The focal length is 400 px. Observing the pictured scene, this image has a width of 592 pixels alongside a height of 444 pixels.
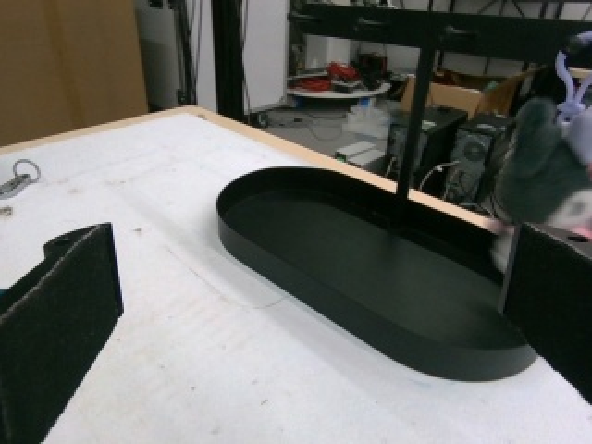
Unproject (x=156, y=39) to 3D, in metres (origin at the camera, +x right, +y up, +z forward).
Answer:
(-0.788, 1.026, 2.199)

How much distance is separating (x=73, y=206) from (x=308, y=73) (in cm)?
284.2

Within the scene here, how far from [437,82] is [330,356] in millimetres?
2710

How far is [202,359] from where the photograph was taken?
260mm

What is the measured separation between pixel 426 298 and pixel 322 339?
0.094 m

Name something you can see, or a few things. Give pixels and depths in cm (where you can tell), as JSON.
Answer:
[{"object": "tray", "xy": [309, 272]}, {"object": "plush", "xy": [557, 174], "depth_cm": 25.4}]

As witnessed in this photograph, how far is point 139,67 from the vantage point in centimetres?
197.0

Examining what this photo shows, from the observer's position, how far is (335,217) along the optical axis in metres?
0.416

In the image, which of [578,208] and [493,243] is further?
[493,243]

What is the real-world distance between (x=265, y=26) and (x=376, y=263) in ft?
8.182

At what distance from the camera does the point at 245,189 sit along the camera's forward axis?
43.4cm

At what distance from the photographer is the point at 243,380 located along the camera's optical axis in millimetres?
249

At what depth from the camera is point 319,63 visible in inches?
125.62

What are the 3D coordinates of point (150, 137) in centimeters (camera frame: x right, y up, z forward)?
(-22.3, 12.9, 60.0)

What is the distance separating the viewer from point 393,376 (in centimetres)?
25.9

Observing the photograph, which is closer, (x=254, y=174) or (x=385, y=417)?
(x=385, y=417)

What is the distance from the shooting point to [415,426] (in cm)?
23.1

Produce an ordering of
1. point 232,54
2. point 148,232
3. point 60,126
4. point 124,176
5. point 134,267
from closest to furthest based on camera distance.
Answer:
point 134,267, point 148,232, point 124,176, point 232,54, point 60,126
